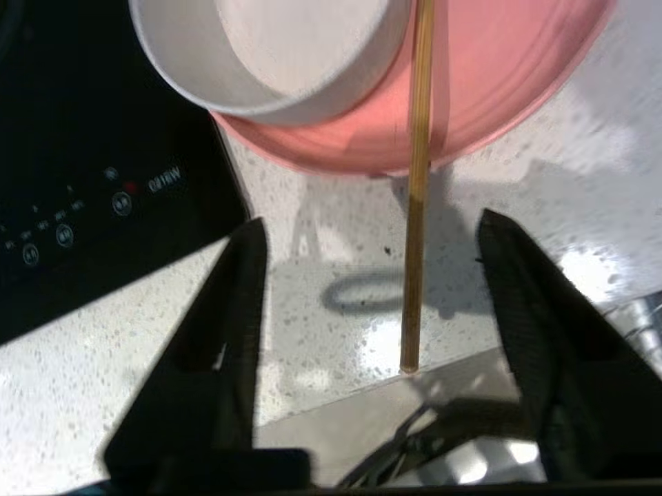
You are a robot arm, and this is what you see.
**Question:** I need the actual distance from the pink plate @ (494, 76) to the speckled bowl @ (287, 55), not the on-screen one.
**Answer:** 10.3 cm.

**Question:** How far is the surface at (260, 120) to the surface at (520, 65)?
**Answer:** 11.2 cm.

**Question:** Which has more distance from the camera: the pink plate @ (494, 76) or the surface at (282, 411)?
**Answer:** The surface at (282, 411).

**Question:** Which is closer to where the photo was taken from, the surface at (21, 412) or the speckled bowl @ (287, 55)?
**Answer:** The speckled bowl @ (287, 55).

